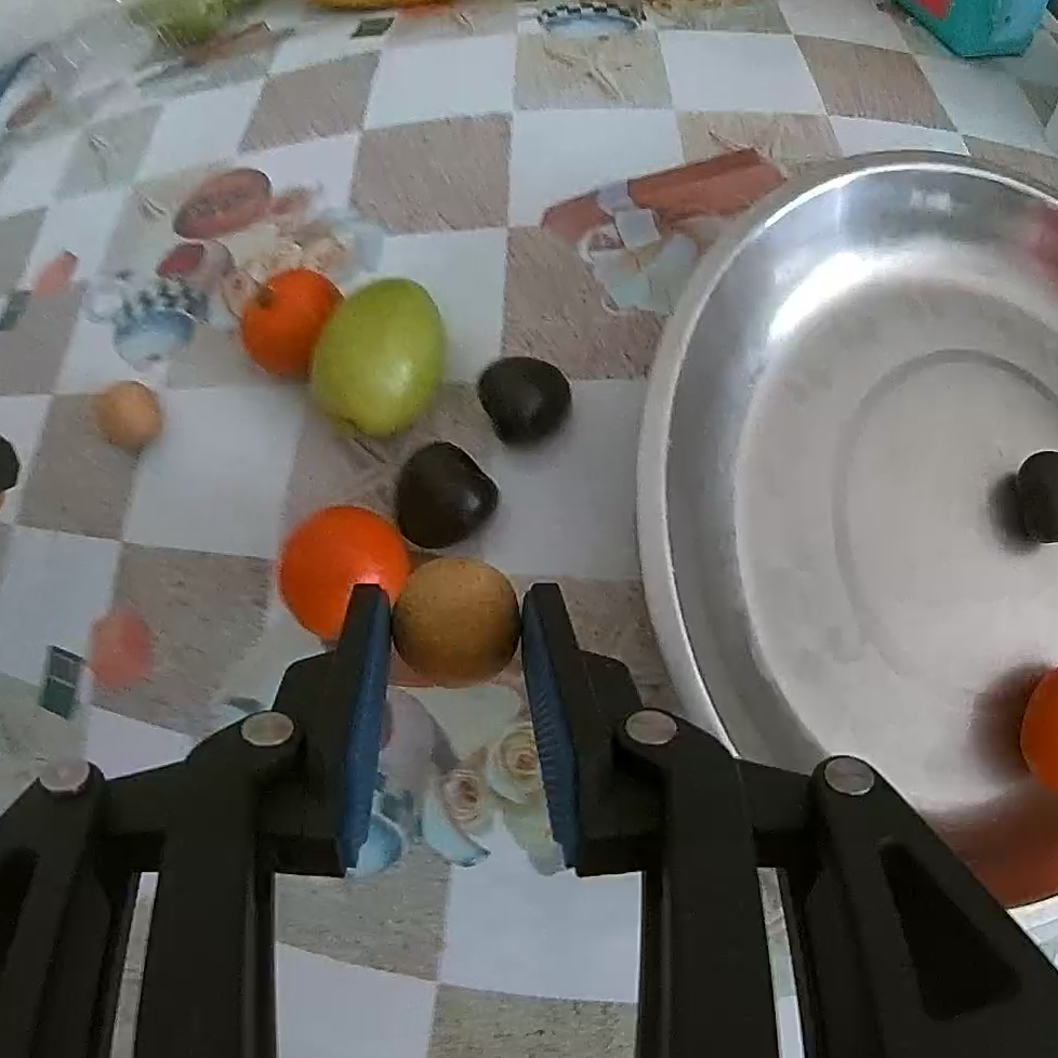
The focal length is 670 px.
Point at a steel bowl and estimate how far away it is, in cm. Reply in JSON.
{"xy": [898, 328], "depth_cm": 17.9}
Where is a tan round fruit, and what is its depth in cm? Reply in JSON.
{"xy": [453, 620], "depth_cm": 11.3}
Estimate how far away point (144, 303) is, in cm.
26.5
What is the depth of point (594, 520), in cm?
18.4
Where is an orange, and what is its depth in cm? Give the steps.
Pixel: (345, 547)
Endpoints: (286, 603), (394, 528)
Apparent span = √((394 − 286)² + (603 − 528)²) = 131 px
True span ≈ 3.5 cm
Distance = focal length × true span / apparent span = 670 × 3.5 / 131 = 17.9 cm
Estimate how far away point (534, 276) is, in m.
0.220
